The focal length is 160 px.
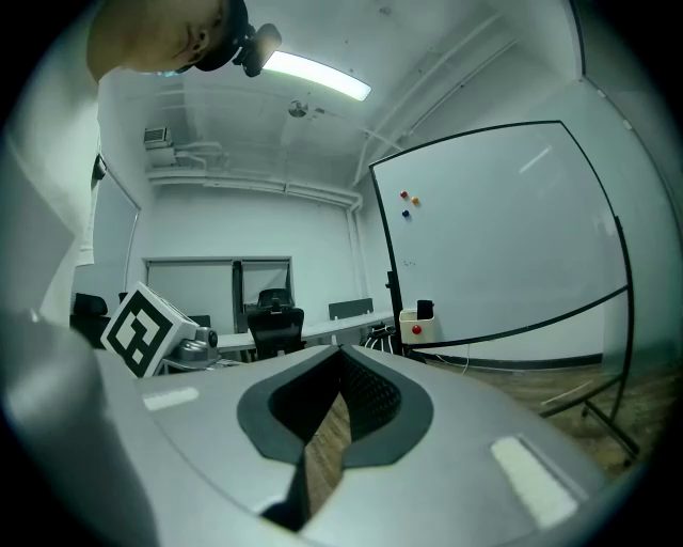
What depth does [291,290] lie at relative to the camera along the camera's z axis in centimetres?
238.7

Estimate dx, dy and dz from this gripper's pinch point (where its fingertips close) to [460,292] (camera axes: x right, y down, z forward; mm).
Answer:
(453, 33, 416)

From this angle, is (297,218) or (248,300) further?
(297,218)

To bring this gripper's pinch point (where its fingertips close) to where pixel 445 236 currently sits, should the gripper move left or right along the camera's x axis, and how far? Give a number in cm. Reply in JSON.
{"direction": "right", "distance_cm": 41.8}

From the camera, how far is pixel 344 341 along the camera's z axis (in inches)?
90.53

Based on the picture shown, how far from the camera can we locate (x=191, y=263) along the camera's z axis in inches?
69.54

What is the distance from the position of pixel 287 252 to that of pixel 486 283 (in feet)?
7.90

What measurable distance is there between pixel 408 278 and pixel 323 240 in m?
2.25

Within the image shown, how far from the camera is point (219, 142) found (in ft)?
5.44

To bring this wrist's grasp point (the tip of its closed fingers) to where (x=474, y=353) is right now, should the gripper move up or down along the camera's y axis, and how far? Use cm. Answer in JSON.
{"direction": "down", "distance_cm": 93.5}

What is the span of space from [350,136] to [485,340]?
304.0 centimetres

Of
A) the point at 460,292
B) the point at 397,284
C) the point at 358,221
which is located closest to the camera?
the point at 460,292

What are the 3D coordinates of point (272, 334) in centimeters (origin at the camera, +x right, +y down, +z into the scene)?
(-64.9, 61.9, 139.3)

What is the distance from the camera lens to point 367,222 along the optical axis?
114.31 inches

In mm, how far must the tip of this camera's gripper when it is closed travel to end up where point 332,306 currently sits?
2333

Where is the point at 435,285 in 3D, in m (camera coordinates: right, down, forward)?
(0.366, 0.064, 0.573)

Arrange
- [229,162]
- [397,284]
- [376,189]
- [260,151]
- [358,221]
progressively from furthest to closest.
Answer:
[358,221] → [260,151] → [229,162] → [376,189] → [397,284]

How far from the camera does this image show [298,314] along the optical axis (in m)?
1.51

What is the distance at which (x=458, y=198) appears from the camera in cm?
54.6

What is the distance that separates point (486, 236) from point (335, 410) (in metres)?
1.79

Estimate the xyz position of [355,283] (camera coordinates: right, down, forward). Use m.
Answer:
(0.256, 0.255, 2.855)

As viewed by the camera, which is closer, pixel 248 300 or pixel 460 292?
pixel 460 292

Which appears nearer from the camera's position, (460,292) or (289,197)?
(460,292)

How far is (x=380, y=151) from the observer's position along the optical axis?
2202 millimetres

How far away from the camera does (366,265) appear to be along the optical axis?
2930 mm

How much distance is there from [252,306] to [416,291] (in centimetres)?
228.5

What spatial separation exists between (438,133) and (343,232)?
7.158ft
